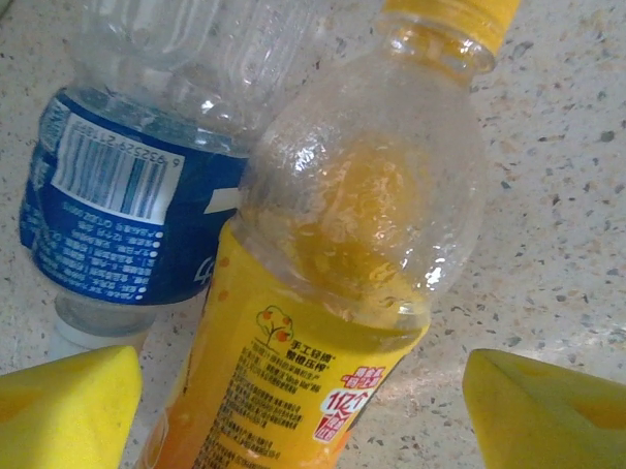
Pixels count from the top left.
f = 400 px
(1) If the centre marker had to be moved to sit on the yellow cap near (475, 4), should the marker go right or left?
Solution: Right.
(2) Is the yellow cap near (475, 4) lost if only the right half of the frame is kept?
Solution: No.
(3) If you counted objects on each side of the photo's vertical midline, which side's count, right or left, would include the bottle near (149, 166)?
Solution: Left.
